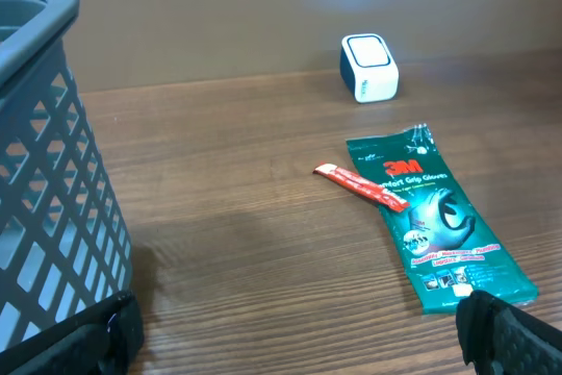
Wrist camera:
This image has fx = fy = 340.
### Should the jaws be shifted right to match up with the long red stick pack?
Yes

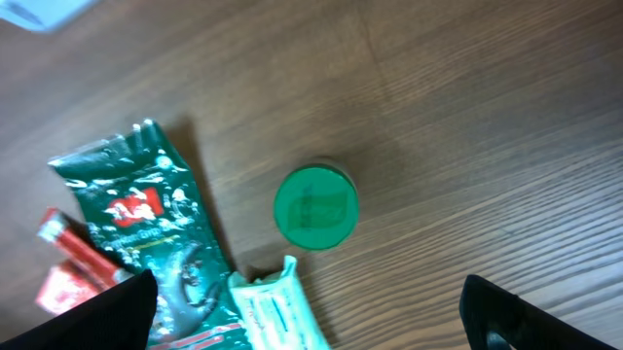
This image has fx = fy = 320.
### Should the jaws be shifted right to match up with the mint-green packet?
No

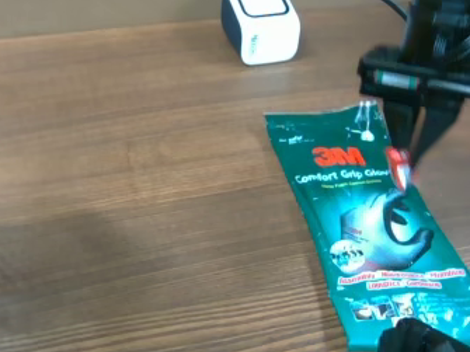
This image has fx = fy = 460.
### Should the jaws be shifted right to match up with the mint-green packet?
Yes

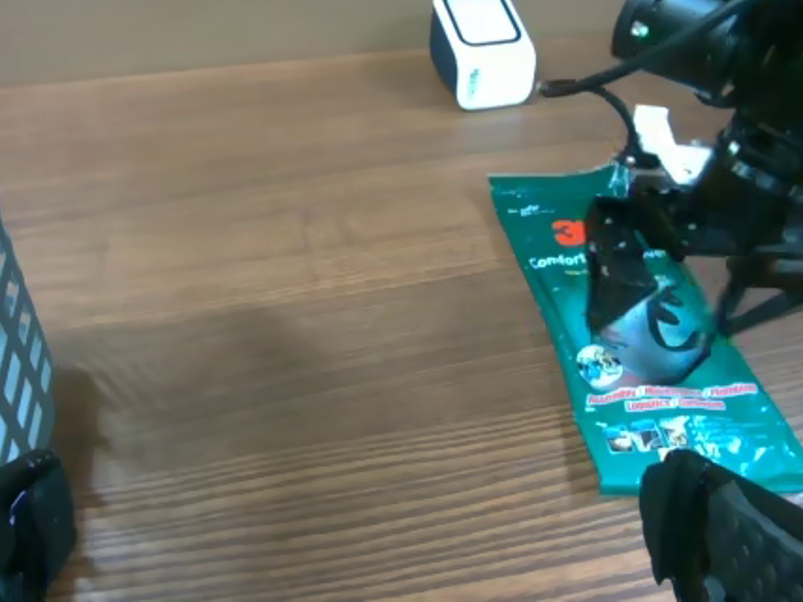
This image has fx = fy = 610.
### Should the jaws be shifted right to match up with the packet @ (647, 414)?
Yes

